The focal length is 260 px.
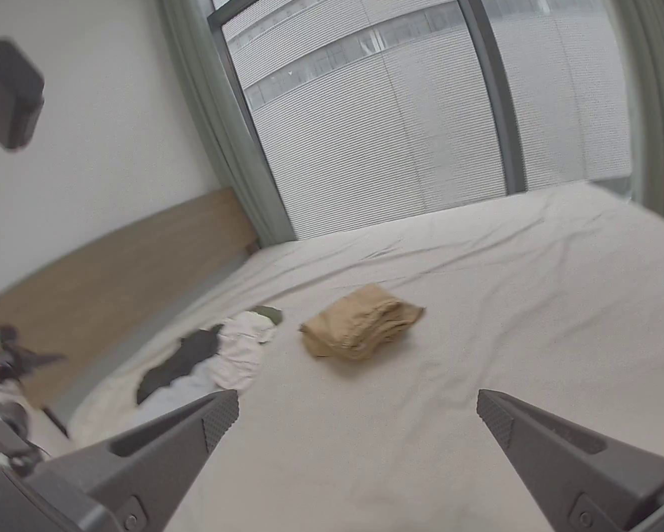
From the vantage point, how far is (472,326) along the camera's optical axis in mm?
468

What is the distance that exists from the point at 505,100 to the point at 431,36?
0.51 meters

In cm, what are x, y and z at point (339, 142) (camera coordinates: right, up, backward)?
(3.4, 70.8, -140.9)

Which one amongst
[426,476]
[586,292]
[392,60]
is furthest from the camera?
[392,60]

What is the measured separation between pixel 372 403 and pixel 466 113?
1.40 meters

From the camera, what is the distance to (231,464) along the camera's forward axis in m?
0.38

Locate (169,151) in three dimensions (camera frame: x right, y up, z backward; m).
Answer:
(-0.926, 0.634, -1.270)

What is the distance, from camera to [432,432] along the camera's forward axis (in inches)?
12.52

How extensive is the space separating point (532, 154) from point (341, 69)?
43.79 inches

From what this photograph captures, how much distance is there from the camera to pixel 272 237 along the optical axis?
168.5cm

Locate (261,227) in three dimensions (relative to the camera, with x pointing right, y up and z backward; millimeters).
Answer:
(-460, 248, -1671)

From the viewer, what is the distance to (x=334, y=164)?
4.827 feet

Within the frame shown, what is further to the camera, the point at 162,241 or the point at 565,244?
the point at 162,241

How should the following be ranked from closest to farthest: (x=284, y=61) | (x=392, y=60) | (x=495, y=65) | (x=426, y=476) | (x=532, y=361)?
1. (x=426, y=476)
2. (x=532, y=361)
3. (x=495, y=65)
4. (x=392, y=60)
5. (x=284, y=61)

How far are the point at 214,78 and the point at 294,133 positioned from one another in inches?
23.21

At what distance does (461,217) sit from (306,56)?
123.7 centimetres

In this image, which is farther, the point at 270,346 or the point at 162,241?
the point at 162,241

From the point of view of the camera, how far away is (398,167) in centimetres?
135.7

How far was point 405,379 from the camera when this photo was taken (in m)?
0.43

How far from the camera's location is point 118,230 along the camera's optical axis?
95.5 cm

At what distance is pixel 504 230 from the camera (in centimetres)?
77.3

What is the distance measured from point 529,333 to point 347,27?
162.1 cm

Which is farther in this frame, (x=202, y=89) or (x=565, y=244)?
(x=202, y=89)
